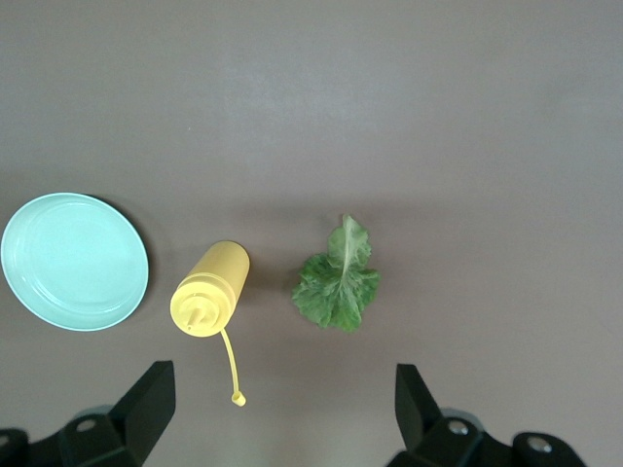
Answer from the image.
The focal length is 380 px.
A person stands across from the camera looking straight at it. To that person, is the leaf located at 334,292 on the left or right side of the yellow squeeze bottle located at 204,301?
left

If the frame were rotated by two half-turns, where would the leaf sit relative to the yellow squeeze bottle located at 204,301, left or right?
right

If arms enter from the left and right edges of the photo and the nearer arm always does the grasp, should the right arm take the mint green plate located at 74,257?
no

